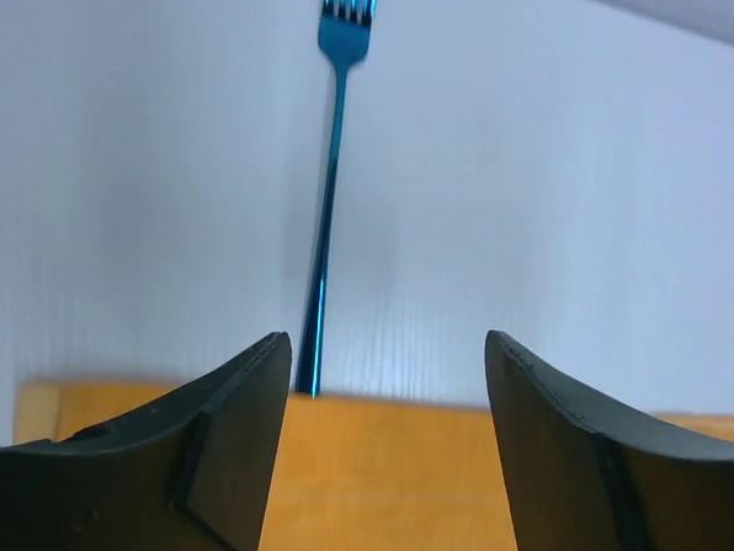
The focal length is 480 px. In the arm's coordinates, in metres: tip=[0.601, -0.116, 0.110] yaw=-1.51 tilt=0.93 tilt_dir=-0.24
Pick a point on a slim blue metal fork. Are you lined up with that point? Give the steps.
Slim blue metal fork: pixel (329, 196)
Where the gripper would land if lowered straight down: (324, 324)
Offset right in the image ≈ 0.003 m
Offset up in the image ≈ 0.059 m
Image right, in the arm's axes = (cos(yaw), sin(yaw)) = (cos(-1.51), sin(-1.51)) = (0.061, -0.998)
Image up, in the arm's axes = (-sin(yaw), cos(yaw)) = (0.998, 0.061)
Move = offset right × image right + offset up × image up = 0.003 × (0.061, -0.998) + 0.059 × (0.998, 0.061) = (0.059, 0.001) m
New position = tip + move = (0.601, -0.116) + (0.059, 0.001) = (0.660, -0.115) m
Distance to move = √(0.059² + 0.001²) = 0.059 m
Lined up (within 0.02 m)? 0.059 ≥ 0.02, so no
